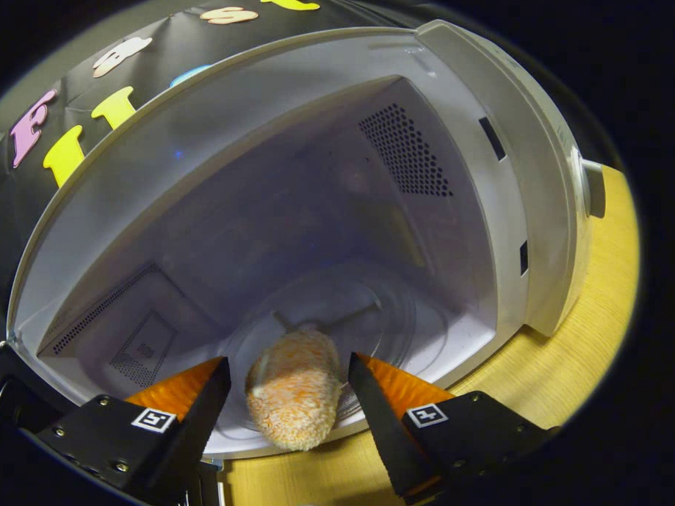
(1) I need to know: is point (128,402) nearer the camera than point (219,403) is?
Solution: yes
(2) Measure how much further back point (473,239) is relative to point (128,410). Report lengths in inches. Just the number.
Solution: 3.0
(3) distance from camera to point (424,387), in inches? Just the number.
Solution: 3.7
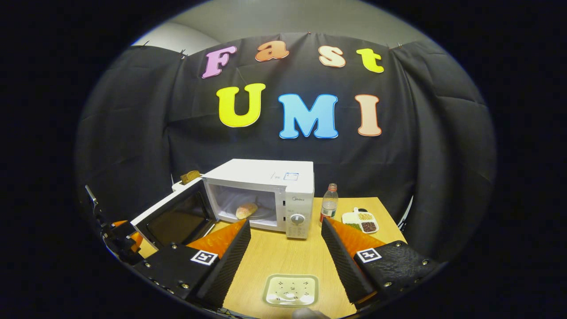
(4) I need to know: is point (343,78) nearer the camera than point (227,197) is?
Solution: no
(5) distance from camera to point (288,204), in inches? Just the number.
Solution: 15.6
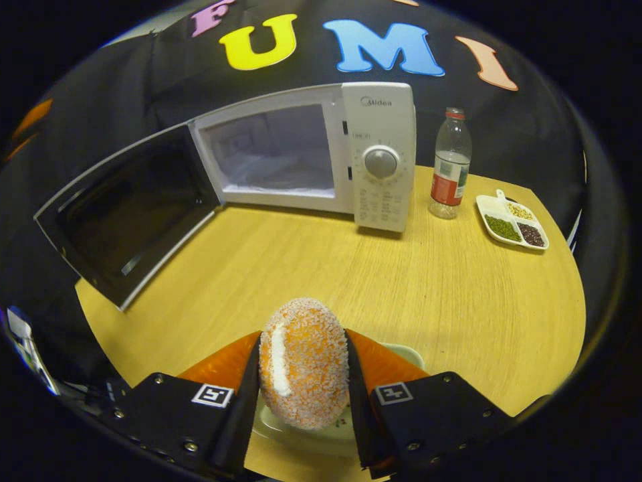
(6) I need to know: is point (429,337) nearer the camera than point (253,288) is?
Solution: yes
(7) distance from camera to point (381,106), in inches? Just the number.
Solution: 7.3
